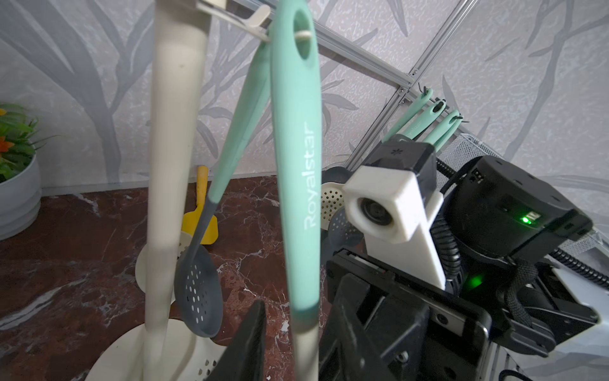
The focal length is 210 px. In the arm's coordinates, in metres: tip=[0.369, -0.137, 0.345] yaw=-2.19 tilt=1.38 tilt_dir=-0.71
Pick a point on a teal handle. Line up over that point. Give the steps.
Teal handle: at (295, 58)
Where the gripper would land: below the image
Error right in the image ≈ -0.039 m
Error up in the image ≈ 0.017 m
Image right, in the arm's axes = (cos(yaw), sin(yaw)) = (cos(-2.19), sin(-2.19)) = (-0.580, -0.814)
Image up, in the arm's axes = (-sin(yaw), cos(yaw)) = (0.814, -0.580)
Move = error right × image right + error up × image up = -0.039 × (-0.580, -0.814) + 0.017 × (0.814, -0.580) = (0.036, 0.022) m
Target = tip + move = (0.369, -0.137) + (0.036, 0.022) = (0.405, -0.115) m
Distance to move = √(0.036² + 0.022²) = 0.042 m
Lined up already (within 0.02 m)? 0.042 ≥ 0.02, so no
